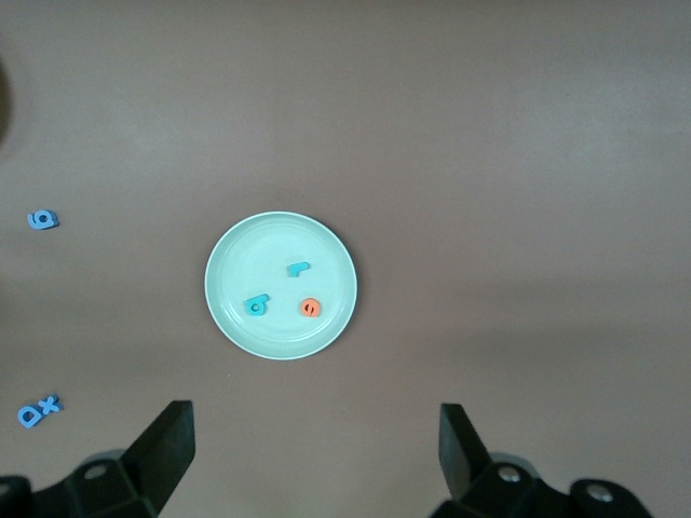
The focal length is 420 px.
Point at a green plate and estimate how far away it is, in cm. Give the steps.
Location: (232, 314)
Edge pixels: (204, 285), (356, 285)
Size in the image = 356 - 204 = 152 px
Real size ~ 19.9 cm
Depth = focal length * real size / size in the image = 420 * 19.9 / 152 = 55.0 cm
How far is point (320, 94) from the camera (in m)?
0.531
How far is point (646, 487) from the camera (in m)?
0.611
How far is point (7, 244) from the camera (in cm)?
56.7
